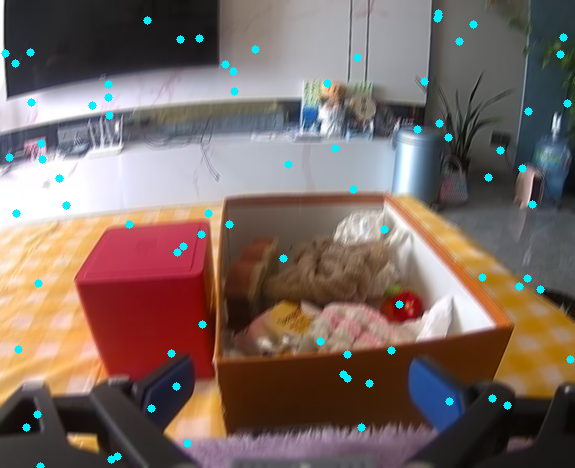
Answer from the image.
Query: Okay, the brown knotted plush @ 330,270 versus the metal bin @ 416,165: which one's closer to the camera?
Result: the brown knotted plush
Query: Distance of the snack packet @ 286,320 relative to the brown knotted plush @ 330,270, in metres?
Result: 0.08 m
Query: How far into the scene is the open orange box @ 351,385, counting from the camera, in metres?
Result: 0.24 m
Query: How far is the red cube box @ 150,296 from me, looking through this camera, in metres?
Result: 0.31 m
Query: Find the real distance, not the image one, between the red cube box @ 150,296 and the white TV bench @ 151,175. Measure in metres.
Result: 1.69 m
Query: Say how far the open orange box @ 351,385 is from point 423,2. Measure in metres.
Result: 2.33 m
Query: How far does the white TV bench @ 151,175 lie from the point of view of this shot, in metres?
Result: 1.87 m
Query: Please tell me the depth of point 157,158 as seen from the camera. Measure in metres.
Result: 1.84 m
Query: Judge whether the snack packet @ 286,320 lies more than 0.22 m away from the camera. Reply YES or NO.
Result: YES
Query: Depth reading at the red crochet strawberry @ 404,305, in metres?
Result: 0.40 m
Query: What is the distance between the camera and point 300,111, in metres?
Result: 2.12 m
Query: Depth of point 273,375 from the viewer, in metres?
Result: 0.23 m
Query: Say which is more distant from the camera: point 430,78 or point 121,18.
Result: point 430,78
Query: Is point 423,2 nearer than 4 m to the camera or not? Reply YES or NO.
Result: YES
